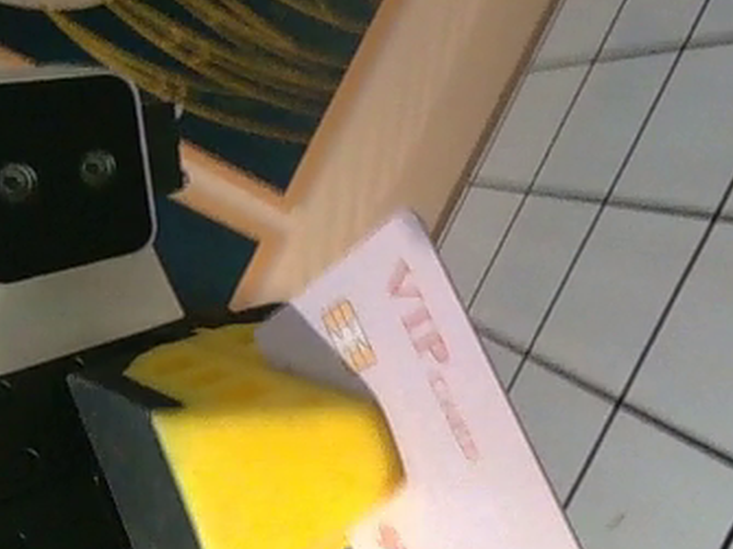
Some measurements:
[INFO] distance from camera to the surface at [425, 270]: 12.7 cm.
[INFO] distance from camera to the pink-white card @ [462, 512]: 13.3 cm.
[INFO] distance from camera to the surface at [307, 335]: 15.3 cm.
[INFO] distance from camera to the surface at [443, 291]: 12.6 cm.
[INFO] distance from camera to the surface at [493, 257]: 59.9 cm.
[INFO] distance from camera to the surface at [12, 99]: 18.3 cm.
